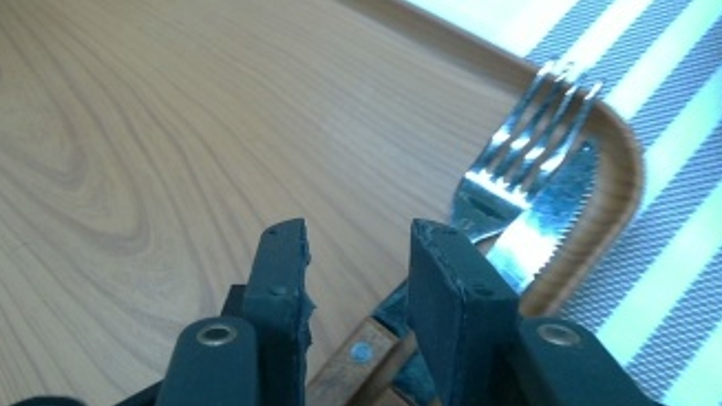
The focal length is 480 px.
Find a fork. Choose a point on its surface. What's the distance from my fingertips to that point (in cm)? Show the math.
Where the fingertips would meet: at (355, 256), depth ≈ 11.2 cm
Fork: at (526, 151), depth ≈ 16.5 cm
Ahead = object depth - fingertip depth = 16.5 - 11.2 = 5.3 cm
Right of the fingertips ≈ 6.3 cm
Down from the fingertips ≈ -3.3 cm
Total distance = sqrt(ahead^2 + right^2 + down^2) = sqrt(5.3^2 + 6.3^2 + (-3.3)^2) = 8.9 cm
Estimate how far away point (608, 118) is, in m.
0.155
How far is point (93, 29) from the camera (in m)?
0.245
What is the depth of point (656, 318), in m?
0.141
